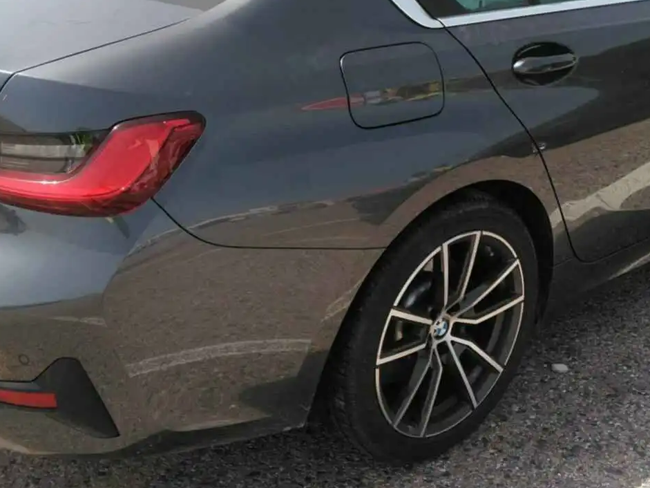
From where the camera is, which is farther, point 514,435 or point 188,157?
point 514,435

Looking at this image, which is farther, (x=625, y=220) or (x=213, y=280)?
(x=625, y=220)

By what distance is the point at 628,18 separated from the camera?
3143 millimetres

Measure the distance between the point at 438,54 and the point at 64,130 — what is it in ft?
3.18

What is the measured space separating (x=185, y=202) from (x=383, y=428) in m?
0.92

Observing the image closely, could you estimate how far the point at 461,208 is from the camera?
2.73m

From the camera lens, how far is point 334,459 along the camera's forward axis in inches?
119

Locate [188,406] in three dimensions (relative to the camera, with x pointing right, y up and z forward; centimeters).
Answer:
(-31, -36, 244)

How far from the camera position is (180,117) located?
221 cm

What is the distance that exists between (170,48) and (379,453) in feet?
4.00

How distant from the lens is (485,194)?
112 inches

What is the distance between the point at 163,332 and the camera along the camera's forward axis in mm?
2298

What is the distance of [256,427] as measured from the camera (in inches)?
102

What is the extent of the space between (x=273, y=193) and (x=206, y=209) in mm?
161

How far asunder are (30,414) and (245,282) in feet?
1.74

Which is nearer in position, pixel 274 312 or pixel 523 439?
pixel 274 312

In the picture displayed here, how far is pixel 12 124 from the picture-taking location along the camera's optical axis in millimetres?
2154

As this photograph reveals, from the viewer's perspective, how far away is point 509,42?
110 inches

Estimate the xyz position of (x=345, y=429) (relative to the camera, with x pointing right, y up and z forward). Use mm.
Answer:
(54, -470, 2750)

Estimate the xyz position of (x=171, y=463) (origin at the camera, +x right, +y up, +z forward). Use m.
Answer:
(-0.42, -0.60, 3.00)

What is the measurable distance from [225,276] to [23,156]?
1.61 feet

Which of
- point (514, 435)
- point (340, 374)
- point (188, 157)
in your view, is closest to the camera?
point (188, 157)

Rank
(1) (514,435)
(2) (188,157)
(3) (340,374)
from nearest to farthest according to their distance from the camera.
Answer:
1. (2) (188,157)
2. (3) (340,374)
3. (1) (514,435)
